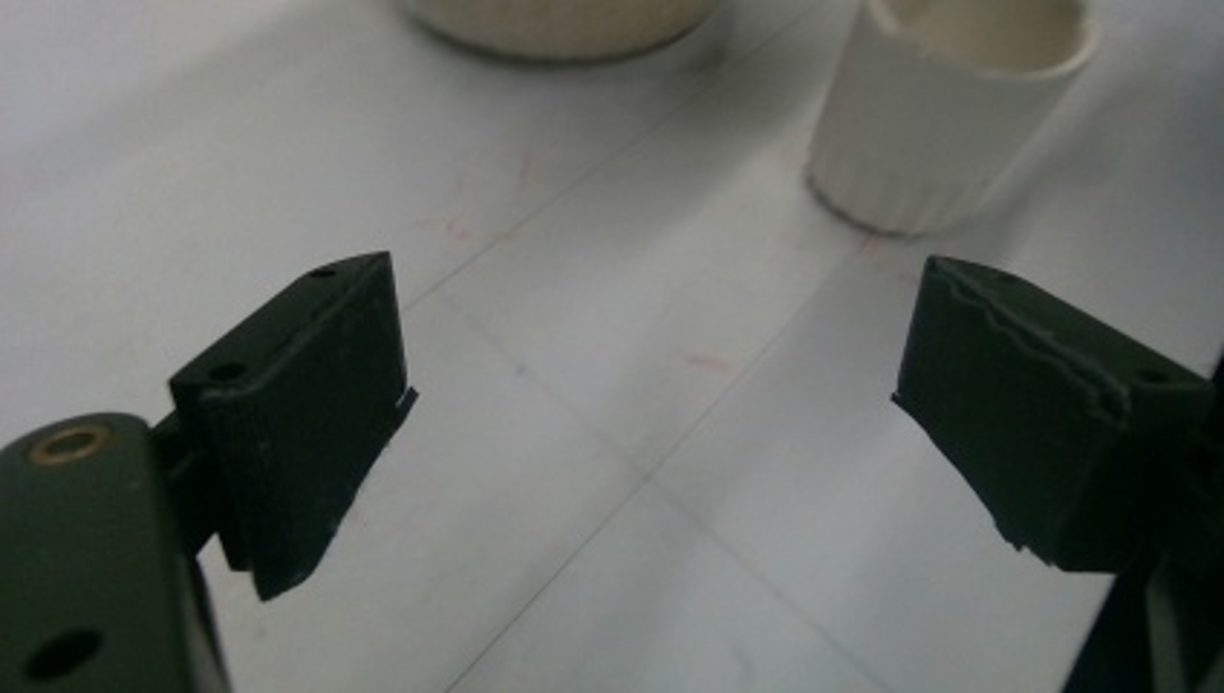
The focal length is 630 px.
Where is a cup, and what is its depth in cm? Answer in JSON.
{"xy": [939, 116], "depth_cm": 17.4}
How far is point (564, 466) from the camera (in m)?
0.175
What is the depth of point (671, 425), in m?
0.183
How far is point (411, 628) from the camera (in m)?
0.152
